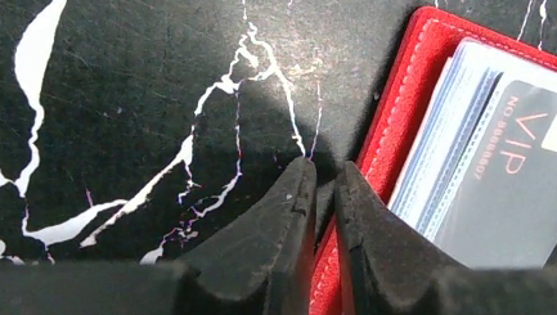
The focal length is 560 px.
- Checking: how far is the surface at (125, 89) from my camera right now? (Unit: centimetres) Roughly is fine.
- 13 cm.
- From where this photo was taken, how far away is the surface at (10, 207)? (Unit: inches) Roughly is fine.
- Its depth is about 5 in.
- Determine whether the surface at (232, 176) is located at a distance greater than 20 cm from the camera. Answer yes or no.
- No.
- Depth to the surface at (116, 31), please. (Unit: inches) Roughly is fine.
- Depth: 5 in.
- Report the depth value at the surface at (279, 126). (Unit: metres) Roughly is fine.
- Roughly 0.14 m.
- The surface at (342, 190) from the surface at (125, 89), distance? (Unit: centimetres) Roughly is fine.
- The distance is about 5 cm.
